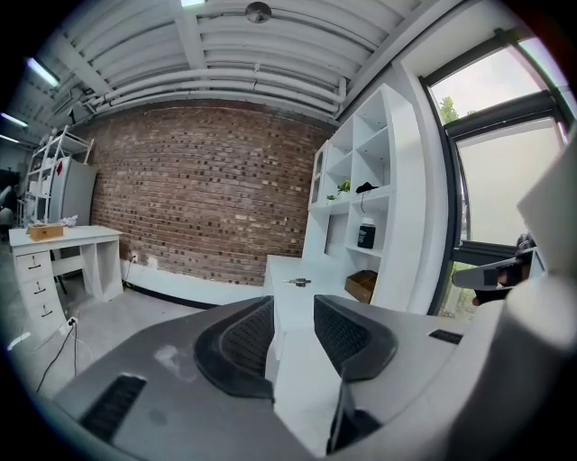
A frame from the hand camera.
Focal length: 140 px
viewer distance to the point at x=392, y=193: 44 centimetres
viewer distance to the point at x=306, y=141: 145 centimetres
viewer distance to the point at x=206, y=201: 126 centimetres
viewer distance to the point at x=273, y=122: 135 centimetres
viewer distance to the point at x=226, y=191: 130 centimetres
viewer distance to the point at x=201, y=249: 127 centimetres
